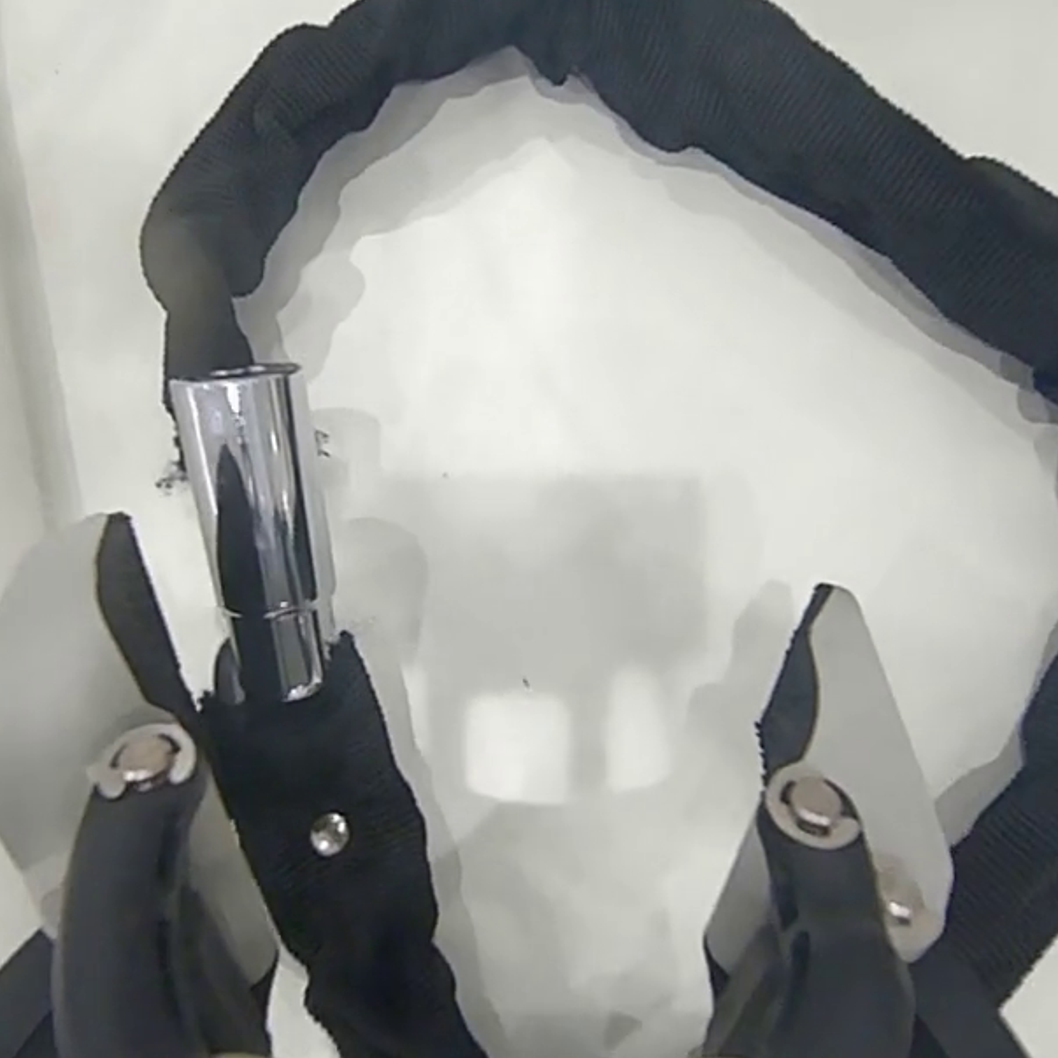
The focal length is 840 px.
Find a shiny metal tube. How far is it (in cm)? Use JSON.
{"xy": [248, 437], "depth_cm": 11.6}
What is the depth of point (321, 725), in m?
0.13
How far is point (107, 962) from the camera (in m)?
0.07
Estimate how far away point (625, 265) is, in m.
0.16
